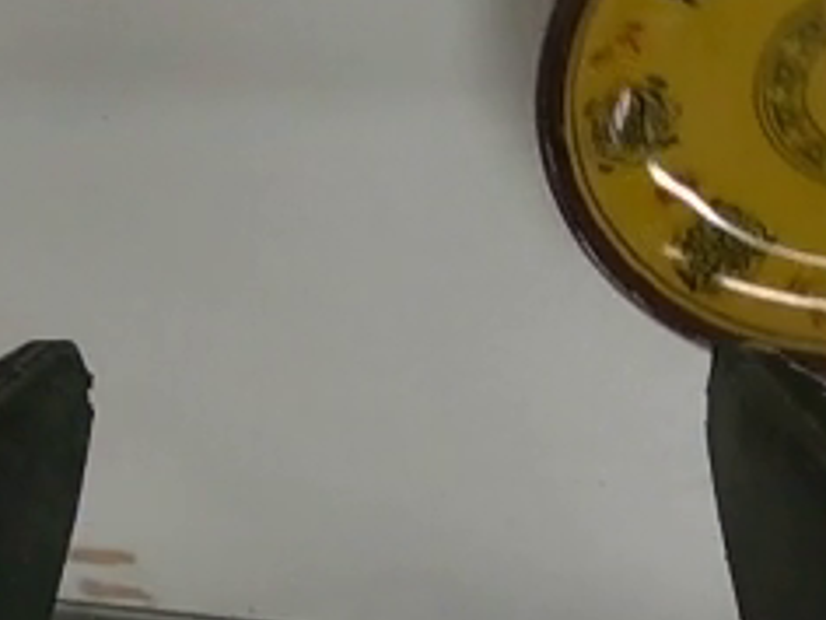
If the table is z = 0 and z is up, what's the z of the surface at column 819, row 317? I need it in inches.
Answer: 0.8
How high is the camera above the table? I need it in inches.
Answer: 10.8
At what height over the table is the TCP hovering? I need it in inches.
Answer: 6.6
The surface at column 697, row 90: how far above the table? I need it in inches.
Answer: 0.7
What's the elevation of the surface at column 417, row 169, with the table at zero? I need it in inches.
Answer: 0.0
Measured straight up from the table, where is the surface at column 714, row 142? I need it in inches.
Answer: 0.6
